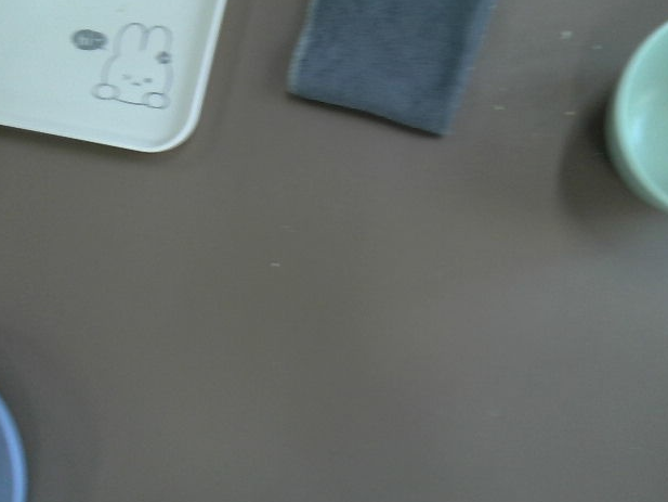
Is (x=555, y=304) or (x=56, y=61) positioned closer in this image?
(x=555, y=304)

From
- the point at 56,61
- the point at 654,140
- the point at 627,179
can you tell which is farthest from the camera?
the point at 56,61

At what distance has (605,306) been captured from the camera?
348 mm

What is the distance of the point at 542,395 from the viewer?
350 millimetres

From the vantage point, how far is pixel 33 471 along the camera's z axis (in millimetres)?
382

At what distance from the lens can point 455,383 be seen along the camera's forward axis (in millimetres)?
356

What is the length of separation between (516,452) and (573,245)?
15.0 cm

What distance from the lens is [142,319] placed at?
378 mm

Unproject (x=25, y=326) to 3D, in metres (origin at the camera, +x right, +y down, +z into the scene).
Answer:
(-0.238, 0.058, 0.386)

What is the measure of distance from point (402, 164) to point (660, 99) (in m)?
0.184

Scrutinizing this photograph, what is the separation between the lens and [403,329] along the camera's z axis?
0.360m

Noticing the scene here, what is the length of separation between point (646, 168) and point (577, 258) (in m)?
0.077

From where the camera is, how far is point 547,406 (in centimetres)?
34.9

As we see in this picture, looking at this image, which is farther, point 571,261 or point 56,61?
point 56,61

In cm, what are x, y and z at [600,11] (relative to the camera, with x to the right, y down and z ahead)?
(19.1, -17.2, 35.5)

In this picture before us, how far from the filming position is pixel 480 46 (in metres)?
0.360

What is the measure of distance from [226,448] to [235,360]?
0.064 metres

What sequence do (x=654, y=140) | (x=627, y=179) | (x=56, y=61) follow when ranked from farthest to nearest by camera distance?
1. (x=56, y=61)
2. (x=654, y=140)
3. (x=627, y=179)

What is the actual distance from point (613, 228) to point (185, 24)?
34.8cm

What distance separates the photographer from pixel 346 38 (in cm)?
36.2

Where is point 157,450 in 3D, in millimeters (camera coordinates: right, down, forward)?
(-131, 148, 373)

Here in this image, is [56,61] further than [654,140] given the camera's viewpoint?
Yes

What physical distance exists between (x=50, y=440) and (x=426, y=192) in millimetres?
339
